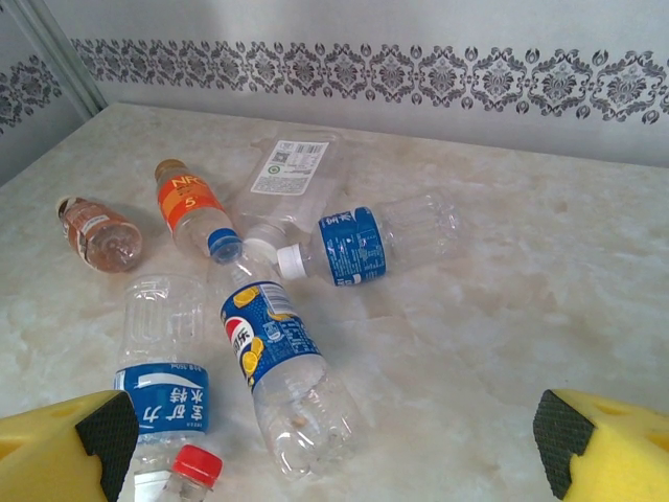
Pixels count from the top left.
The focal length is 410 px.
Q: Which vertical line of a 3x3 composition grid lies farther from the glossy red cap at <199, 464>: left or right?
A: right
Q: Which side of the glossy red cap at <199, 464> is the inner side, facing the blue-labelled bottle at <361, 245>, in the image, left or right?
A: right
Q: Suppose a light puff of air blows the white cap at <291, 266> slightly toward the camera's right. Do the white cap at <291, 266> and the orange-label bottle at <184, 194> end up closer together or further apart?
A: further apart
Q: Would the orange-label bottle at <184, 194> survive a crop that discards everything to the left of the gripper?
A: no
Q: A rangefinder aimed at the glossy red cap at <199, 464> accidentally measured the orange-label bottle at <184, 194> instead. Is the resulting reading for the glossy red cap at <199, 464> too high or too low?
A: too high
